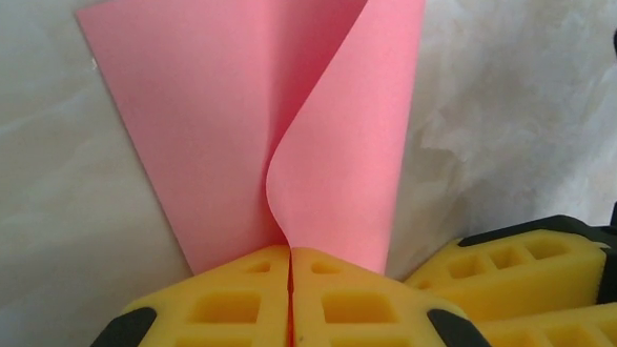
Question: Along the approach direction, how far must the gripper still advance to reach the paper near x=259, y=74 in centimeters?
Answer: roughly 0.7 cm

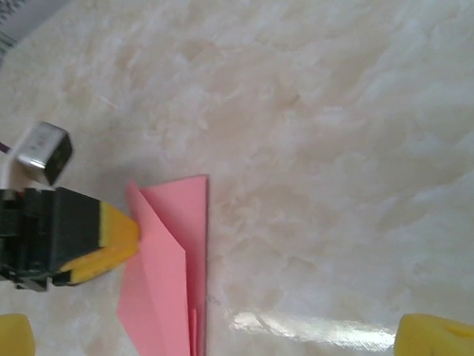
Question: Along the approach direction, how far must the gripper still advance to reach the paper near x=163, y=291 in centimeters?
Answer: roughly 15.7 cm

